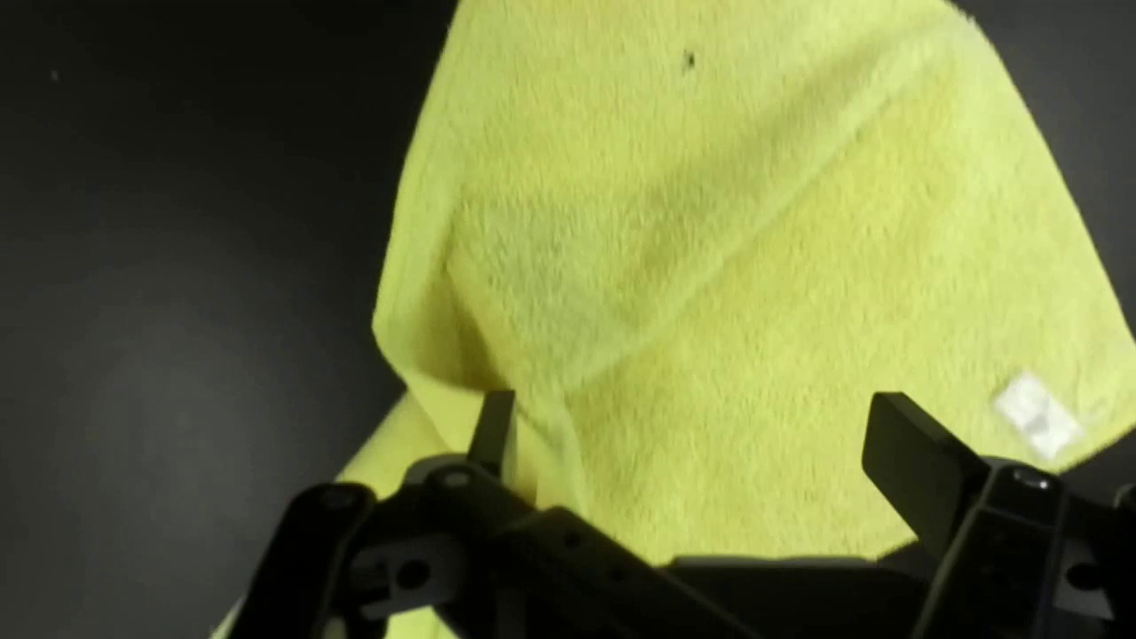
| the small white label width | 2 centimetres |
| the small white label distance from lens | 25 centimetres |
